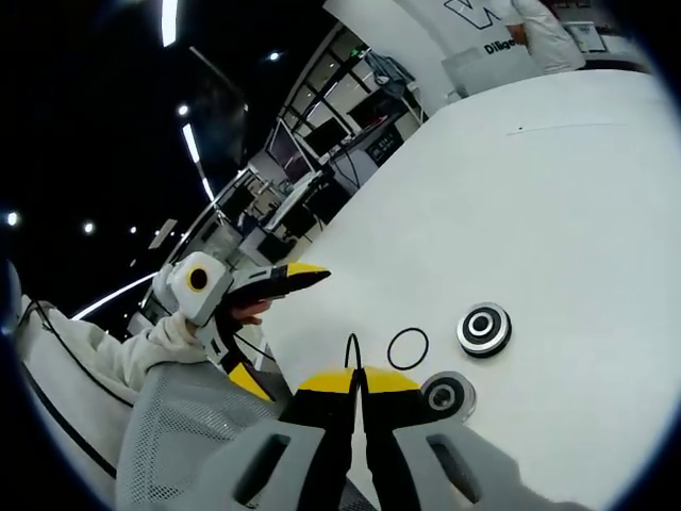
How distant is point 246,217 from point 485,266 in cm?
387.0

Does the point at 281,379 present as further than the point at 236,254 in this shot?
No

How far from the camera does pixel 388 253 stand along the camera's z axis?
331 mm

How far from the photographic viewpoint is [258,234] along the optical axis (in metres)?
3.587

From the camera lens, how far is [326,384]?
0.081m

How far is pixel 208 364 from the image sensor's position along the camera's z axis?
0.265m

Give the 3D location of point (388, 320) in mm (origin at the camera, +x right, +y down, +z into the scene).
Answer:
(42, 65, 239)

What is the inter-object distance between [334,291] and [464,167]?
12.54 inches

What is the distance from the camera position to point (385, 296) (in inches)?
10.72

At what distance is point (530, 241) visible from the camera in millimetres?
170

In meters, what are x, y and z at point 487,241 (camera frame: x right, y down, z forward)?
(0.148, -0.022, 0.212)

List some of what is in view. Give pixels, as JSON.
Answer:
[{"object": "thin black rubber ring", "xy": [351, 349]}]

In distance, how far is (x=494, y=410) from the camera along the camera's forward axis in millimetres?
105

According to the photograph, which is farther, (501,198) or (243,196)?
(243,196)

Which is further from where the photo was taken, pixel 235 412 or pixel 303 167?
pixel 303 167

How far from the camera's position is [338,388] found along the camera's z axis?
3.12 inches

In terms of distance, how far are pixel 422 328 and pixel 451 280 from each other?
5.8cm

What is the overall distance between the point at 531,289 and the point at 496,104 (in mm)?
657
